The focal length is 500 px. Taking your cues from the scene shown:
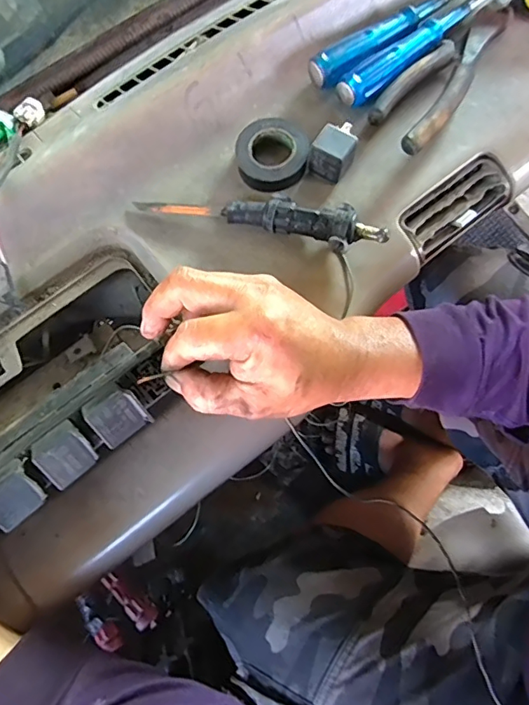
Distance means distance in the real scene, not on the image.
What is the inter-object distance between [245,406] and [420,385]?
0.413 ft

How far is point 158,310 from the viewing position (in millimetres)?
312

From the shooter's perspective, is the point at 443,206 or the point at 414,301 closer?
the point at 443,206

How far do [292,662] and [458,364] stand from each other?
321 millimetres

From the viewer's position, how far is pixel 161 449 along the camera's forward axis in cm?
36.9

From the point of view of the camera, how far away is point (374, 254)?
400 millimetres

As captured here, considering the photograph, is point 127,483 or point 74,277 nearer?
point 127,483

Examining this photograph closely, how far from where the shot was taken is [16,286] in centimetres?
40.4

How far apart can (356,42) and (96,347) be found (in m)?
0.34

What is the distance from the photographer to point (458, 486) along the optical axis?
2.793ft

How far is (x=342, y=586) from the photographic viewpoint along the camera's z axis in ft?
1.62

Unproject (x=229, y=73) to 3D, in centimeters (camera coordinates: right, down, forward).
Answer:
(-2.9, -23.1, 41.7)

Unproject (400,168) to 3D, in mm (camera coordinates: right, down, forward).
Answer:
(111, -151, 414)

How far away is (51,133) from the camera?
0.43m

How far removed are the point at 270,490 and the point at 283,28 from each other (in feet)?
2.39

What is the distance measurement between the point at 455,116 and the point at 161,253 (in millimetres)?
268

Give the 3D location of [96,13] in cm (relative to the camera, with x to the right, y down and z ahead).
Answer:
(-57.0, -115.4, 171.4)

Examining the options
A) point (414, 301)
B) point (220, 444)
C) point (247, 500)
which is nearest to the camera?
point (220, 444)

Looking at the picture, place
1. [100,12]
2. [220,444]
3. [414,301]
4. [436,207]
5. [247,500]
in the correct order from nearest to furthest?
[220,444] < [436,207] < [414,301] < [247,500] < [100,12]

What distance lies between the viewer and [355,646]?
0.46 meters

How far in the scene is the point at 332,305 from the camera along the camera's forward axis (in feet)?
1.28

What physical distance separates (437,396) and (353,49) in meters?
0.29
